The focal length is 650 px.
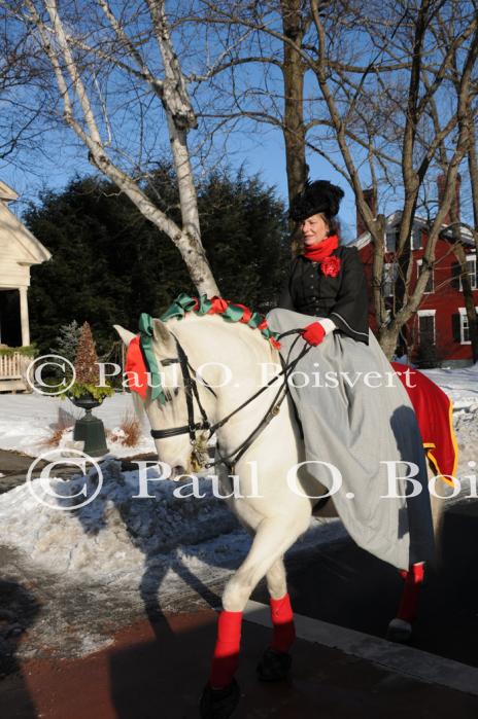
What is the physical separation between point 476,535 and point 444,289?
109ft

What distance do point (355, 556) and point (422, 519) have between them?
2.34 metres

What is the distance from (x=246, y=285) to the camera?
22.9m

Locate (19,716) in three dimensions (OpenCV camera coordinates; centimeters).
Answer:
(-120, 195, 355)

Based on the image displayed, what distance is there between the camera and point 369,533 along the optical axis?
3.66 metres

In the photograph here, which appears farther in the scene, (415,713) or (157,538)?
(157,538)

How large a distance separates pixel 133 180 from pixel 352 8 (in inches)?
171

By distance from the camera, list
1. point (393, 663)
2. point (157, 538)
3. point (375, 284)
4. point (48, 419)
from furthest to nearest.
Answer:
point (48, 419) > point (375, 284) > point (157, 538) > point (393, 663)

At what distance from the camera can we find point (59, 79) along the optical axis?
36.0 feet

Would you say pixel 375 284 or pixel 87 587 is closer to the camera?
pixel 87 587

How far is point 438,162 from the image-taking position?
10367 millimetres

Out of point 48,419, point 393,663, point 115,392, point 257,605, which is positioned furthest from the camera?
point 115,392

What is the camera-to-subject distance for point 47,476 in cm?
855

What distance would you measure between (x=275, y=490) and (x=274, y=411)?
1.38 ft

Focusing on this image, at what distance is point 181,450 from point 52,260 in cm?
2077

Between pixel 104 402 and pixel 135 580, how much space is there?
426 inches

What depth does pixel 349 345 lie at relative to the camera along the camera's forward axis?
12.8ft

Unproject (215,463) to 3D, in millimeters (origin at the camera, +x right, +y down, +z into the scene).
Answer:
(-125, 563, 3535)

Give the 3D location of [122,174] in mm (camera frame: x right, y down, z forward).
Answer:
(-1996, -3166, 11148)

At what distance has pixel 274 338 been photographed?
3824 millimetres

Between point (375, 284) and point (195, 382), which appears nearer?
point (195, 382)

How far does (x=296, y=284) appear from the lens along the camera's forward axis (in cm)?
425

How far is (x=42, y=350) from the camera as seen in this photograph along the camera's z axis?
75.2 feet
